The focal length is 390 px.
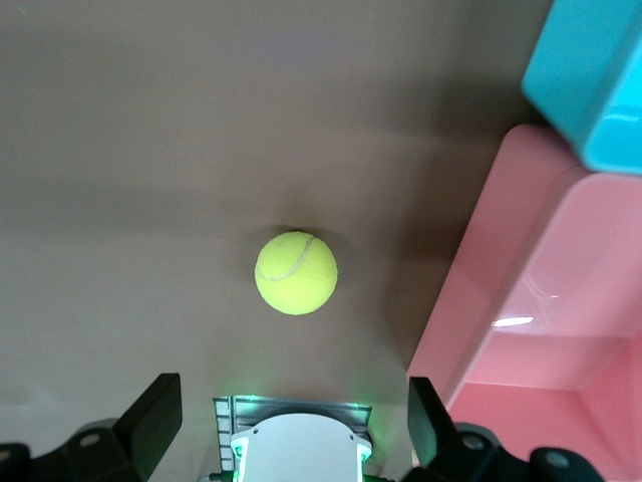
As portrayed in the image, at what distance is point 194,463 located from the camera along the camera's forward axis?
23.11 inches

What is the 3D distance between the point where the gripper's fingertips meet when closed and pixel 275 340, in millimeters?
258

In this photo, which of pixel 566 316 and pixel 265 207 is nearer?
pixel 265 207

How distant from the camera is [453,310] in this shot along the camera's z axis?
1.074 feet

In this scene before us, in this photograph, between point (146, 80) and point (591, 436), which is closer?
point (146, 80)

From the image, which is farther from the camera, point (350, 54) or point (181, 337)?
point (181, 337)

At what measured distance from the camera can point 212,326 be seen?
1.317 feet

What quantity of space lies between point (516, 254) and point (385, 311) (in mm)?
172

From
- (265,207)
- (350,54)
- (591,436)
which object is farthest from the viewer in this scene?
(591,436)

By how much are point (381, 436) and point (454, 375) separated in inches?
11.25

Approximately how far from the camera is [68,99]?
0.265 m

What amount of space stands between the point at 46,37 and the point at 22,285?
0.789ft

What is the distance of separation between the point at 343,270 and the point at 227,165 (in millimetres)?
139

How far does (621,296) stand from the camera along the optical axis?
372 millimetres

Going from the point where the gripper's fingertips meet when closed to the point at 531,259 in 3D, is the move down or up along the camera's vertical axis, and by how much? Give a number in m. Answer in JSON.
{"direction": "up", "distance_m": 0.050}

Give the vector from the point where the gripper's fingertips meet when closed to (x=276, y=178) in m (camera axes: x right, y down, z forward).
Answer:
(-0.026, -0.109, 0.137)

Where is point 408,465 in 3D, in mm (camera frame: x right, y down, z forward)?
(130, 339, 585)

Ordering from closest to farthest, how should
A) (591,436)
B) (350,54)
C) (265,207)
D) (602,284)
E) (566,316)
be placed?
(350,54)
(265,207)
(602,284)
(566,316)
(591,436)

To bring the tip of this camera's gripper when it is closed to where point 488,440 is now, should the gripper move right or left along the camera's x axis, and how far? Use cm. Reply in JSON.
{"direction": "right", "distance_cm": 5.6}

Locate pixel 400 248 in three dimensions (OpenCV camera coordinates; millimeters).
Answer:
(68, 5, 341)

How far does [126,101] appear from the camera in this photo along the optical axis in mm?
266

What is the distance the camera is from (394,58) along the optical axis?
249 mm

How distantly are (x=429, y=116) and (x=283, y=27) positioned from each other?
0.114m

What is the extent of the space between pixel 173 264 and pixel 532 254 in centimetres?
28.8

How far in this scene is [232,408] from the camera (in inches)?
19.43

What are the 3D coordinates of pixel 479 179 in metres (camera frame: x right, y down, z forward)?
(0.121, -0.049, 0.300)

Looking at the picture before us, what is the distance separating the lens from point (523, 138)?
256 millimetres
